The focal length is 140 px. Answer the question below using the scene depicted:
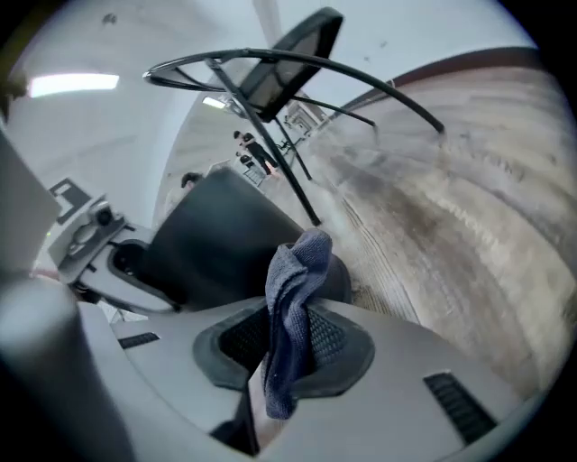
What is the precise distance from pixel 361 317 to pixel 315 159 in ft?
3.634

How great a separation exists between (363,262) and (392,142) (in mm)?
420

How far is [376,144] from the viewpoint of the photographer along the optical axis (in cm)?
40.3

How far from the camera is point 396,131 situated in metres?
0.343

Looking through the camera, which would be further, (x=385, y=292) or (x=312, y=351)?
(x=385, y=292)

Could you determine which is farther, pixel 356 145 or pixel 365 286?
pixel 356 145

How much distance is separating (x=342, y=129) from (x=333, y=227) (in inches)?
44.36

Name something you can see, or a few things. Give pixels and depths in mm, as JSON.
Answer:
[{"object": "cloth", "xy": [296, 288], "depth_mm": 92}]

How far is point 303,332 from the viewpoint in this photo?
81 millimetres

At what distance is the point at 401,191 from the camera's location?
225mm

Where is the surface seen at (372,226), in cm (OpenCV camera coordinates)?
(17.2, -0.6, 24.3)

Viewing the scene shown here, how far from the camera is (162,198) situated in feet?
10.249

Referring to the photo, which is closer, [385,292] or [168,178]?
[385,292]

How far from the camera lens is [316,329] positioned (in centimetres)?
7.5

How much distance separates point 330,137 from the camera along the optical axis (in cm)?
109.6

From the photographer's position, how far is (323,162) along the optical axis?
30.07 inches

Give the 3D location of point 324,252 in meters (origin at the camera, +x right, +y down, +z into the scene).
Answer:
(0.031, 0.019, 0.107)

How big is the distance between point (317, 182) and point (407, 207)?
1.531ft
